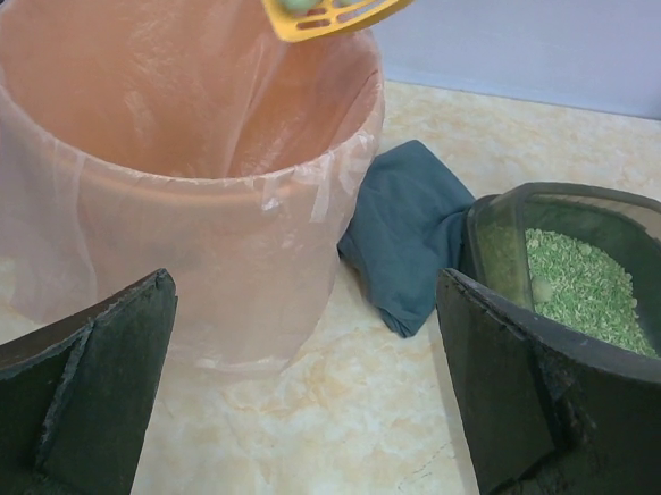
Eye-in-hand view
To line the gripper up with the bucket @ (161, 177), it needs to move 6.8 cm left.
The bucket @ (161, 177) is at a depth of 20.7 cm.
